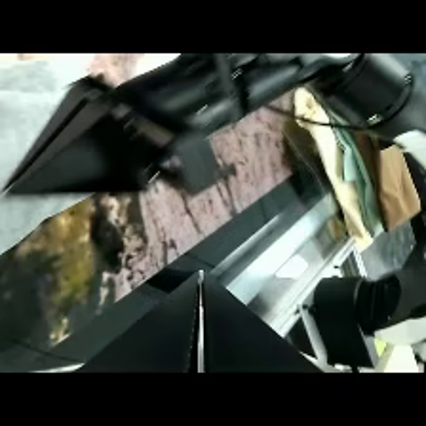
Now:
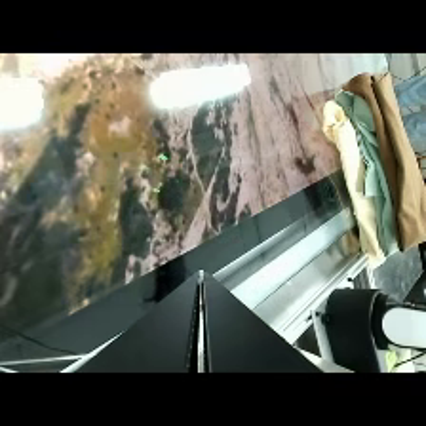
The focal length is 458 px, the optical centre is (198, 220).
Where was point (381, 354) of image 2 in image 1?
[369, 340]
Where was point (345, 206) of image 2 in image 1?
[326, 192]
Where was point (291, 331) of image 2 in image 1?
[281, 327]
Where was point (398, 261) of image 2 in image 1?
[387, 239]
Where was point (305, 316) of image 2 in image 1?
[292, 310]
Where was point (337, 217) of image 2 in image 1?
[320, 204]
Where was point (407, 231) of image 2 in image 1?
[390, 211]
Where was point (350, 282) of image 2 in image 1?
[337, 269]
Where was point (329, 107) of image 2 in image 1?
[300, 96]
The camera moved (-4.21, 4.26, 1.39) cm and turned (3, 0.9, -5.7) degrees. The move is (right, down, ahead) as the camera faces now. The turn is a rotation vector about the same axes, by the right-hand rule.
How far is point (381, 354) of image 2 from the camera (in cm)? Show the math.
Match in image 1: (369, 340)
Lens distortion: small
Corrected for the turn = (369, 340) rotated by (-3, -0.9, 5.7) degrees = (349, 382)
Shift in x = 349 − 381 = -32 px
Pixels from centre = 349 − 198 = 151 px
Depth = (focal length × move right − pixels from centre × move ahead) / shift = (458 × (-4.21) − 151 × 1.39) / (-32) = (-1928.18 − 209.89) / (-32) = -2138.07 / (-32) = 66.8 cm
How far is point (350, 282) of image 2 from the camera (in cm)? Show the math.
Match in image 1: (337, 269)
Lens distortion: small
Corrected for the turn = (337, 269) rotated by (-3, -0.9, 5.7) degrees = (323, 306)
Shift in x = 323 − 350 = -27 px
Pixels from centre = 323 − 198 = 125 px
Depth = (focal length × move right − pixels from centre × move ahead) / shift = (458 × (-4.21) − 125 × 1.39) / (-27) = (-1928.18 − 173.75) / (-27) = -2101.93 / (-27) = 77.8 cm
